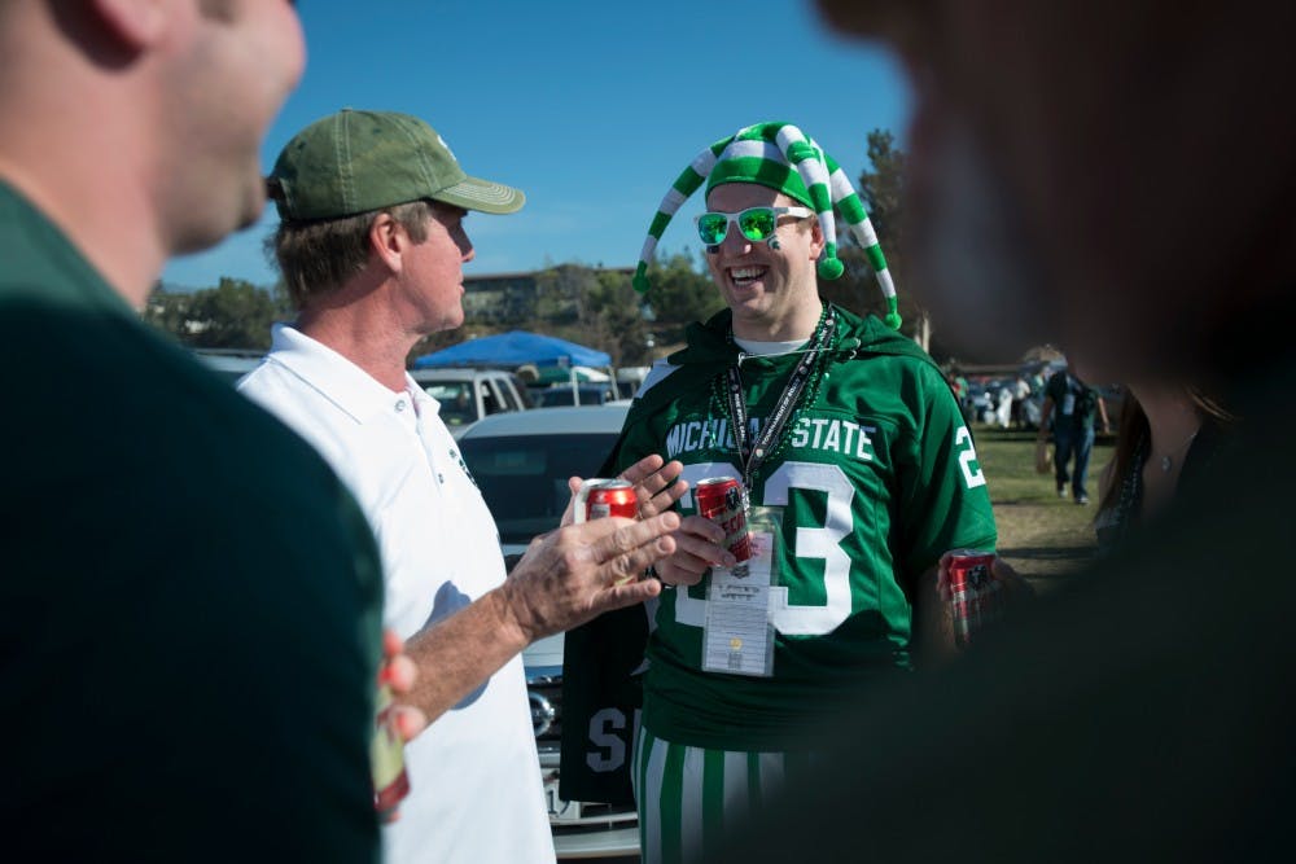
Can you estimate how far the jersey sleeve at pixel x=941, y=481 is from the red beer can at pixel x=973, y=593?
32 centimeters
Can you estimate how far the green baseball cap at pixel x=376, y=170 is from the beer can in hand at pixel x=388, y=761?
87 centimeters
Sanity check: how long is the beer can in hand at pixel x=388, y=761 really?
10 centimeters
